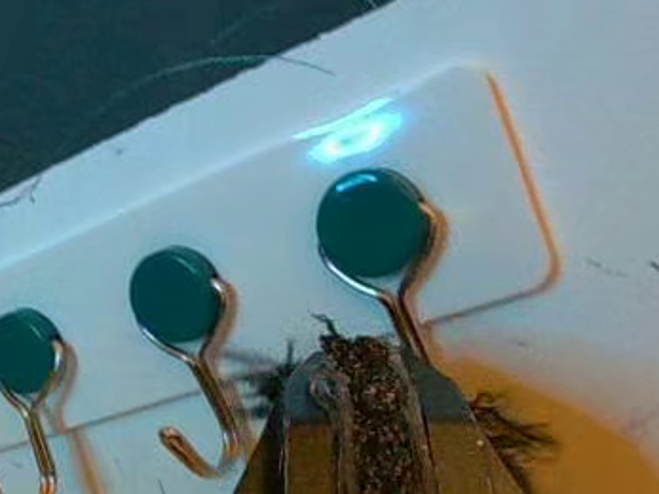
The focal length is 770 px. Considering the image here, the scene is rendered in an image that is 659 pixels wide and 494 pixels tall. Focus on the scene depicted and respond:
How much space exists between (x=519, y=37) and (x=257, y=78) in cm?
4.5

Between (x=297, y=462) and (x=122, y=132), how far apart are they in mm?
92

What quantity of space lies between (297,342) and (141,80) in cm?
5.9

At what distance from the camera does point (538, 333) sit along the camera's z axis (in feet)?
0.414

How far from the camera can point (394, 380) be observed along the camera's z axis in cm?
9.2

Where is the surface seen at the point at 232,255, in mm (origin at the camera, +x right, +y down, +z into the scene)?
(-18, 2, 142)

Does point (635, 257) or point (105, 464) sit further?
point (105, 464)

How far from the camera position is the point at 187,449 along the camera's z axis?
15.0 centimetres

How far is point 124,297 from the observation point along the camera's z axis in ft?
0.493

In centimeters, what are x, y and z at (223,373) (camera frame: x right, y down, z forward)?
(-2.0, 2.4, 14.5)

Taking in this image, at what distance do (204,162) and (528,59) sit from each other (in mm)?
59

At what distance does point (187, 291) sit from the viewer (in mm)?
144

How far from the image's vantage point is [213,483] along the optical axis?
149 mm

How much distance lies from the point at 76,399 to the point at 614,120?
0.116m

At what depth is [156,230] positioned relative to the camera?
0.147 m

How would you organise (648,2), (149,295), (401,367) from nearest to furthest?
(401,367) < (648,2) < (149,295)

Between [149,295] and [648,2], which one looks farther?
[149,295]

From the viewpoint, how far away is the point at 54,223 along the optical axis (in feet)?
0.507

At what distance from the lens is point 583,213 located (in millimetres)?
123

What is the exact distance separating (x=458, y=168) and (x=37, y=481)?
0.115 meters

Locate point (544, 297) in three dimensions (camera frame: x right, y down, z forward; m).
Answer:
(0.034, 0.008, 0.125)

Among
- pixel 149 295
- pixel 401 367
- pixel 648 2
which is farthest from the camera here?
pixel 149 295

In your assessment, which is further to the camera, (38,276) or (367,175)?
(38,276)
